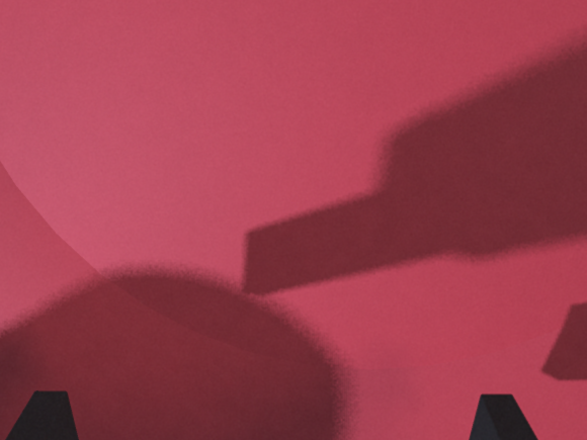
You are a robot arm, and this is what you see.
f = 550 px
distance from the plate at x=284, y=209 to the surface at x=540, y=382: 6cm
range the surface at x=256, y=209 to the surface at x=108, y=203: 3cm
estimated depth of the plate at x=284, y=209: 10cm
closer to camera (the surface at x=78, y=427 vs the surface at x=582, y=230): the surface at x=582, y=230
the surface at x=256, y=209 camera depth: 10cm
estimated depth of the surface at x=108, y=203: 11cm
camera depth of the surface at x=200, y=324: 12cm
